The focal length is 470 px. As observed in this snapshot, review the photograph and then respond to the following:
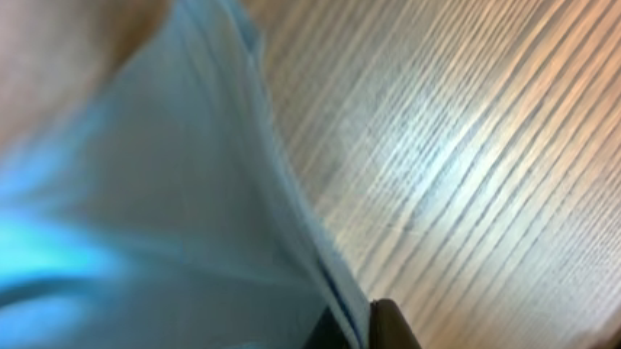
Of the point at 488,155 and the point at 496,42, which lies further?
the point at 488,155

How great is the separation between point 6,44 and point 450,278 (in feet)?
0.680

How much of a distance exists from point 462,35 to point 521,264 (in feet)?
0.433

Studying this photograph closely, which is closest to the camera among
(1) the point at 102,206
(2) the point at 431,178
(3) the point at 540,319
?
(1) the point at 102,206

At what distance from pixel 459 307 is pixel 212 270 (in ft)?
0.441

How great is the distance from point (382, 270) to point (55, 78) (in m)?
0.154

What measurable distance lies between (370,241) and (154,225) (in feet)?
0.302

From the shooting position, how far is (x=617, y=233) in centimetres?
25.0

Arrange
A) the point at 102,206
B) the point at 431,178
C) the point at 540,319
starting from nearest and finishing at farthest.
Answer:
the point at 102,206, the point at 431,178, the point at 540,319

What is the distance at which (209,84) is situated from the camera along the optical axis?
171 mm

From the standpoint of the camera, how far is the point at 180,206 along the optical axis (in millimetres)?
183

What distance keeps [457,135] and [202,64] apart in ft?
0.361

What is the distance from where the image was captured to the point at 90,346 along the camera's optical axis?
200 mm

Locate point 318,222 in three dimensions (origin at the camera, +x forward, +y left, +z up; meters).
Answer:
(0.206, -0.004, -0.021)

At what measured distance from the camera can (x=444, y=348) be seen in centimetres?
25.7

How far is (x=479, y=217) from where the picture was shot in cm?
22.4

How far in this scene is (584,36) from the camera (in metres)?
0.194

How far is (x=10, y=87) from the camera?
6.27 inches

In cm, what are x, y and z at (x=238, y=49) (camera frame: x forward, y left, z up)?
(16.8, 2.5, 4.4)

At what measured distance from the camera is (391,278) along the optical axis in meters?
0.228

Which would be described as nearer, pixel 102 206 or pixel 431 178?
pixel 102 206

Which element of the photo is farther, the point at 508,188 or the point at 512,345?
the point at 512,345

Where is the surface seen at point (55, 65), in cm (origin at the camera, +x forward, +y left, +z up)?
(15.9, 8.1, 3.5)
